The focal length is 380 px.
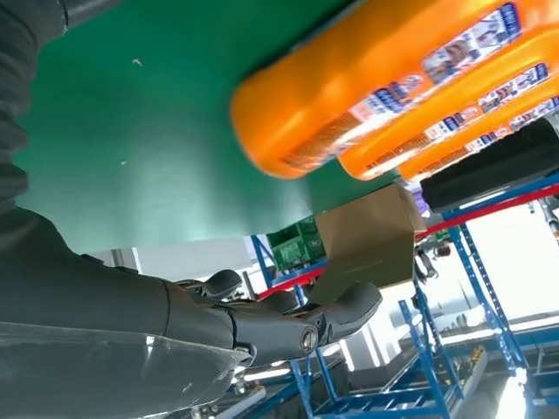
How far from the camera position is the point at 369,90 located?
22.7 cm

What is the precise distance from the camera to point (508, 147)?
2.289ft

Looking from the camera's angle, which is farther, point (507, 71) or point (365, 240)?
point (365, 240)

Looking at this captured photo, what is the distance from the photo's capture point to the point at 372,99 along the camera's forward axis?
23.4 cm

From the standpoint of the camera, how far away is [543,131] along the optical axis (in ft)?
2.243

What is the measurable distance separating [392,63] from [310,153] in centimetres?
8.2

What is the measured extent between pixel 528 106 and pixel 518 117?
0.047 ft

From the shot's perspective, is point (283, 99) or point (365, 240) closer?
point (283, 99)

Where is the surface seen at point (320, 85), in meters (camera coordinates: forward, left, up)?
(0.229, -0.025, 0.076)

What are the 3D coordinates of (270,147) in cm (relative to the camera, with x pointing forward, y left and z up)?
(26.1, 0.6, 4.3)

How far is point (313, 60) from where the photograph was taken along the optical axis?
229 mm

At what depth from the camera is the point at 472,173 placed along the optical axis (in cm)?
71.7

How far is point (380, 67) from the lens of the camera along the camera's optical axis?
217 mm

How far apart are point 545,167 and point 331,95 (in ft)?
2.153

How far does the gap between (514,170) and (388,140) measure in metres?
0.497

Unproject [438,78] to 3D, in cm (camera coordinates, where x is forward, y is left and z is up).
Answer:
(22.9, -9.7, 8.0)

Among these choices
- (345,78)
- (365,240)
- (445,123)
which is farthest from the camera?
(365,240)

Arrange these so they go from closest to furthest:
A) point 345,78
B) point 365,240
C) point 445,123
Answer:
point 345,78 < point 445,123 < point 365,240

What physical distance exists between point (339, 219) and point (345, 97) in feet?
2.104

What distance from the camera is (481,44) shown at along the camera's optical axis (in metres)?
0.210

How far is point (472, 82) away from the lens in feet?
0.967

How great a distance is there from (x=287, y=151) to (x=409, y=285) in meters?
0.443
